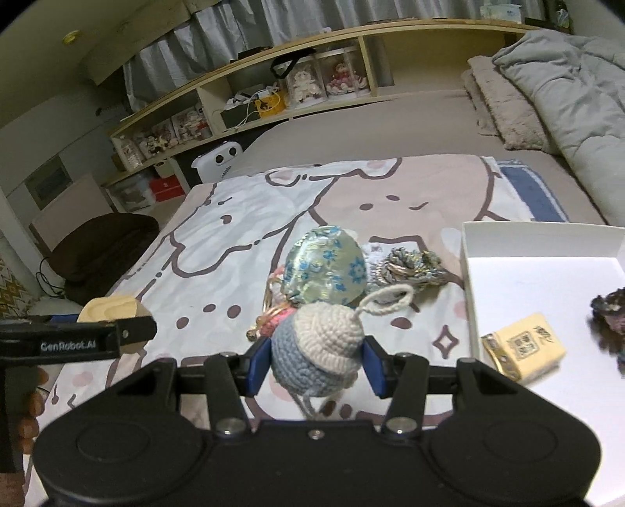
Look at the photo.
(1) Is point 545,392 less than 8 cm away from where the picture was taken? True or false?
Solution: false
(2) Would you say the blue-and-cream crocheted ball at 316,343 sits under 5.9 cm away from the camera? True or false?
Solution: false
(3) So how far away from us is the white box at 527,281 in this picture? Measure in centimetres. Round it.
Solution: approx. 27 cm
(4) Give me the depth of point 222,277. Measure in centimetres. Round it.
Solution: approx. 42 cm
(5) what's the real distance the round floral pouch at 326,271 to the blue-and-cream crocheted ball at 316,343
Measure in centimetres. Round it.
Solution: approx. 18 cm
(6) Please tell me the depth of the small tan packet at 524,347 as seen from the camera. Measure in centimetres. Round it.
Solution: approx. 20 cm
